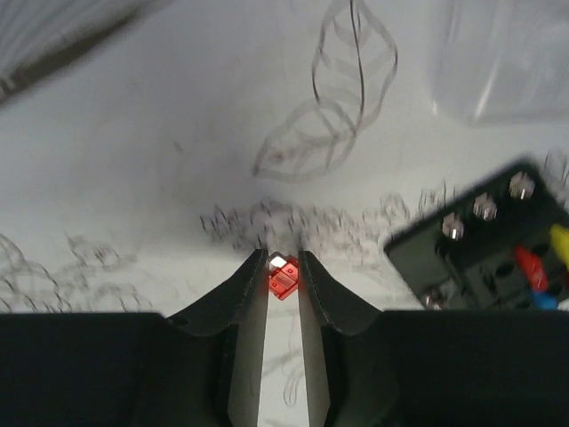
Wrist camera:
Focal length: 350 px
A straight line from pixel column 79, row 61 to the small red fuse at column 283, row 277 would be eleven centimetres long.
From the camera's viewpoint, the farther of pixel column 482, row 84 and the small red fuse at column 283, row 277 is the small red fuse at column 283, row 277.
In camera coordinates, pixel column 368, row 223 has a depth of fifteen centimetres.
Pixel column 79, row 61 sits eleven centimetres from the camera.
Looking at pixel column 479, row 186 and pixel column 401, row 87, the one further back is pixel column 479, row 186.
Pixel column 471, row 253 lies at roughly fourteen centimetres from the camera.
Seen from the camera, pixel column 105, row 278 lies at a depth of fifteen centimetres.
